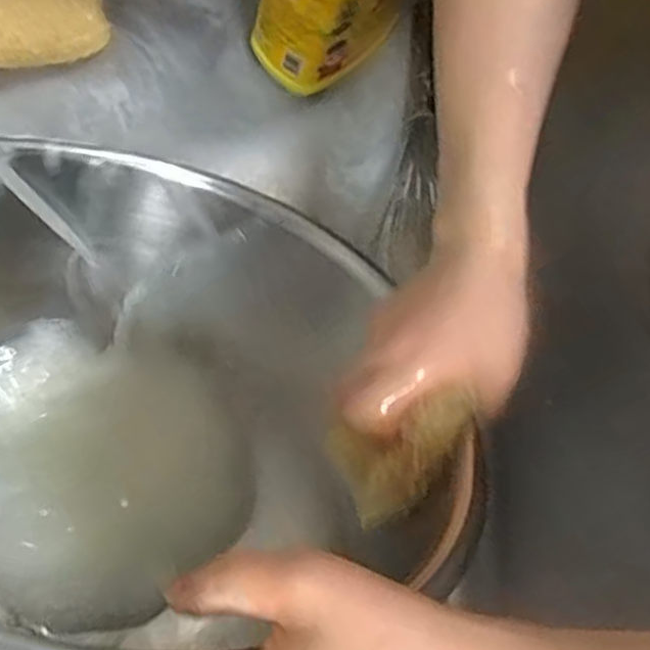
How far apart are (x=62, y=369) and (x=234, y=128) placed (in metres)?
0.291

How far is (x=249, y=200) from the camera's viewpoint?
1.681ft

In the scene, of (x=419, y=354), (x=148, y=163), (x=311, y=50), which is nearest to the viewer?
(x=419, y=354)

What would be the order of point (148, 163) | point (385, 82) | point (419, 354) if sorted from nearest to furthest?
point (419, 354), point (148, 163), point (385, 82)

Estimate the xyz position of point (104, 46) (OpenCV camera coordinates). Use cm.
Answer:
(-21.9, -27.6, 68.9)

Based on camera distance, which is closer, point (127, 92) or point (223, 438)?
point (223, 438)

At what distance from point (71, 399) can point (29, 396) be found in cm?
3.3

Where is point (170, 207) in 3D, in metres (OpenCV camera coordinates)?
(-0.112, -0.084, 0.503)

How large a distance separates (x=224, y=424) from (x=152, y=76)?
0.353m

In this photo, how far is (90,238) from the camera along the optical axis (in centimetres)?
50.6

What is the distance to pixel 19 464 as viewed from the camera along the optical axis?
0.528m

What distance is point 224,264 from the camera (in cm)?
53.4

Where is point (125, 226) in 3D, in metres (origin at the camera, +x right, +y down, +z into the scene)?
(-0.146, -0.072, 0.506)

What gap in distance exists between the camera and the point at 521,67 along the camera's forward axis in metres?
0.386

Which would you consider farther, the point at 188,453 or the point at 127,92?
the point at 127,92

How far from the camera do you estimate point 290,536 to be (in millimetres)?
558

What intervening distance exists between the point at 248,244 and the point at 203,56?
0.937 feet

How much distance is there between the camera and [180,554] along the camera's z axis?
55.6 cm

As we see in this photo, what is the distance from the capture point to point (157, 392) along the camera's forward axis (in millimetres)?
578

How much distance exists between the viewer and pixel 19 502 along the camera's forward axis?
1.715 ft

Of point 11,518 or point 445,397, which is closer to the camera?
point 445,397

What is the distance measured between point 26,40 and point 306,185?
29.2 cm

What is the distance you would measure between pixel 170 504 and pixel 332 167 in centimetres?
34.7
